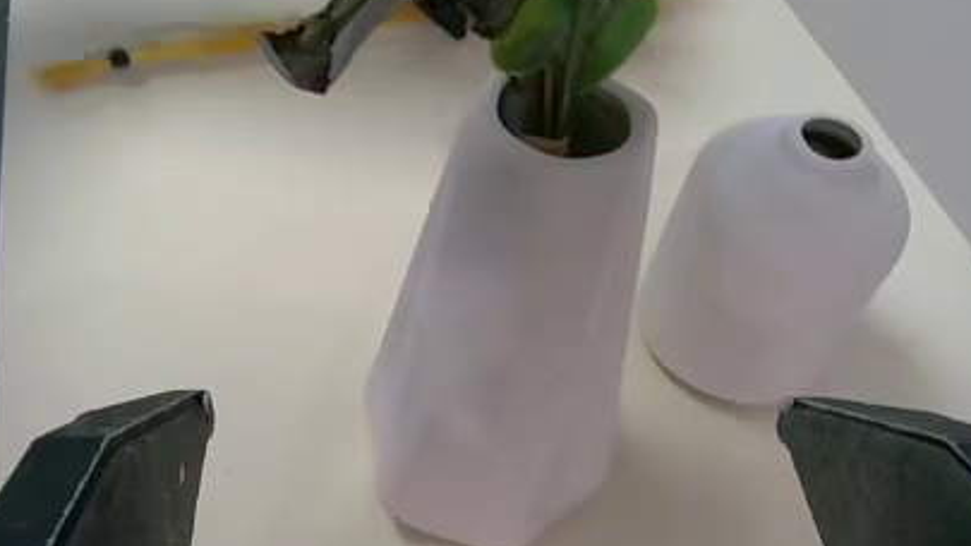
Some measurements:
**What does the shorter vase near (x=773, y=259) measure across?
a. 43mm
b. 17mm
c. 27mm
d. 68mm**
d. 68mm

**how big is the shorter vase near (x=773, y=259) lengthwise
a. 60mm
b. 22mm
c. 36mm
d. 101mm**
d. 101mm

